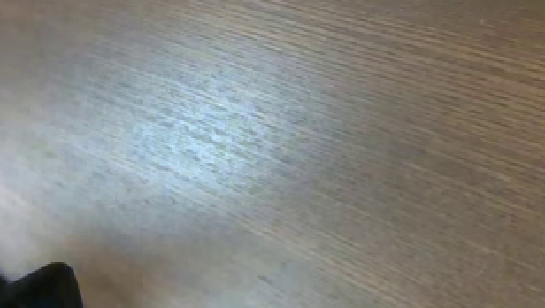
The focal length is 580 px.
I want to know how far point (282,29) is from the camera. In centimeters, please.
23.5 cm
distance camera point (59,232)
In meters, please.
0.398 m
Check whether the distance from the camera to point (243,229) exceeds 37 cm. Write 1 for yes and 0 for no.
0
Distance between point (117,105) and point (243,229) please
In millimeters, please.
100 mm
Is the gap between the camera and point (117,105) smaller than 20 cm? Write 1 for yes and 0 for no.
0
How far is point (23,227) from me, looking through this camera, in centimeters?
42.9 cm
